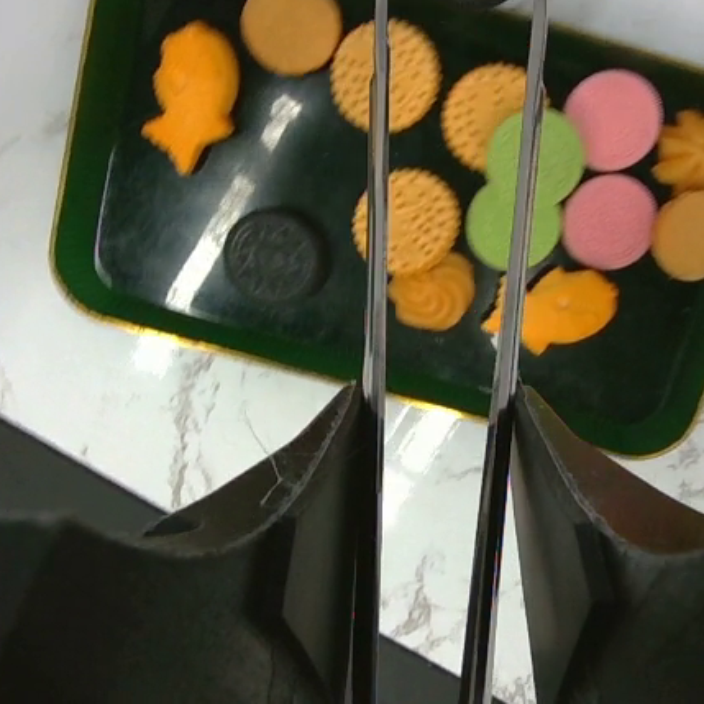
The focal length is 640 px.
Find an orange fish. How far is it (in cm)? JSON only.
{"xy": [194, 86], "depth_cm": 28.1}
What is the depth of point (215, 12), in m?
0.290
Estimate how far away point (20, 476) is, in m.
0.333
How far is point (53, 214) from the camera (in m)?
0.311
